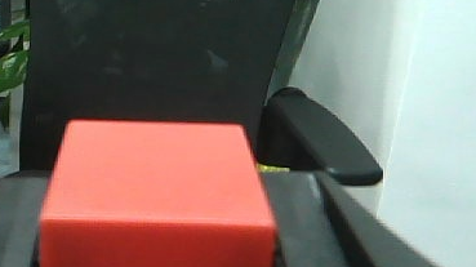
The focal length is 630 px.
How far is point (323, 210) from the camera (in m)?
0.09
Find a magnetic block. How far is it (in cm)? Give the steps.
Location: (159, 225)
Endpoints: (40, 247), (274, 247)
Span in pixels = 274 - 40 = 234 px
True span ≈ 2.9 cm
Distance from the camera = focal length * true span / span in pixels = 630 * 2.9 / 234 = 7.8 cm
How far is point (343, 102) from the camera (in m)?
1.32
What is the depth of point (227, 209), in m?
0.08
